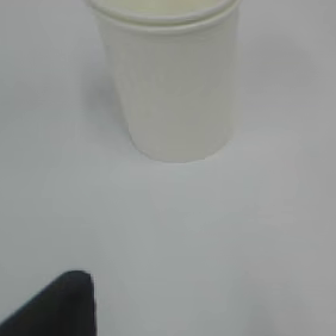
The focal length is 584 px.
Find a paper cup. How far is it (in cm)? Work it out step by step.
Location: (169, 49)
Endpoints: (110, 66), (238, 23)
Size in the image = √((238 - 110)² + (66 - 23)²) = 135 px
True size ≈ 5.8 cm
Depth = focal length · true size / size in the image = 584 · 5.8 / 135 = 25.1 cm
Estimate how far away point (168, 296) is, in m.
0.233
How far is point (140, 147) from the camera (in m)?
0.290
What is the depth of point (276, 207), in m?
0.266
